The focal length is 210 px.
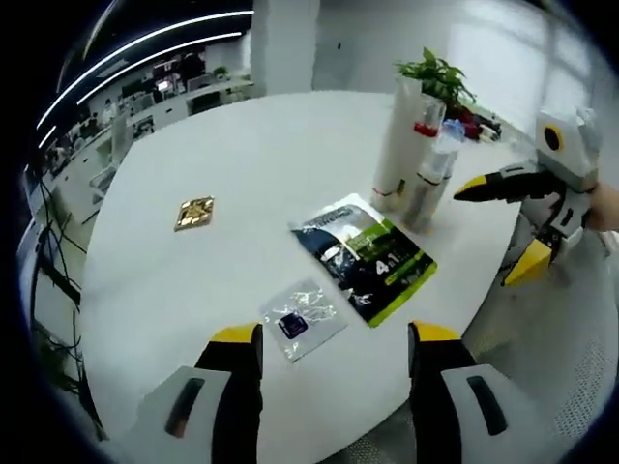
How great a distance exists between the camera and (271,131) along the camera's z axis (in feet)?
1.543

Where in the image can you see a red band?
(425, 130)

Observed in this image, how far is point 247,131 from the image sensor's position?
0.472 meters

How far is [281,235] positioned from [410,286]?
162 mm

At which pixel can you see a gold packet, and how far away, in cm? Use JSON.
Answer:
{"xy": [194, 213], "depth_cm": 25.9}

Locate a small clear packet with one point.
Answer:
(302,320)

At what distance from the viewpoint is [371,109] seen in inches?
28.87

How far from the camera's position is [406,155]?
0.777 ft

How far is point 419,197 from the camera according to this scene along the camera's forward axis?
0.228 metres

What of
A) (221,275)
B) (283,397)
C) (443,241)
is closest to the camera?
(283,397)

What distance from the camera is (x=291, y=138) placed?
0.439 m

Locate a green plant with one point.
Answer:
(440, 72)

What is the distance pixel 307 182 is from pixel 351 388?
0.947 feet

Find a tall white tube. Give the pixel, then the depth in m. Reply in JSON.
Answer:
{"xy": [397, 145], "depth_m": 0.209}

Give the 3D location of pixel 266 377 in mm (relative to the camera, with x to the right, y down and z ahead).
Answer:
(-55, 120, 140)

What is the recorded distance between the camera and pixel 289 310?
0.185 meters

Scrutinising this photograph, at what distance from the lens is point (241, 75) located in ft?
9.738

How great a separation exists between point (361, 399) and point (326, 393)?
3.1 centimetres

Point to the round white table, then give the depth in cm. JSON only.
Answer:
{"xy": [242, 155], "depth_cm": 37.8}

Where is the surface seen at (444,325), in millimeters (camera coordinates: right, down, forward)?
(123, 94, 182)

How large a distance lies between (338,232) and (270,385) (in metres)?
0.185

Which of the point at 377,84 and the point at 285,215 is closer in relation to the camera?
the point at 285,215

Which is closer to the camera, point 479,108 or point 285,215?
point 285,215
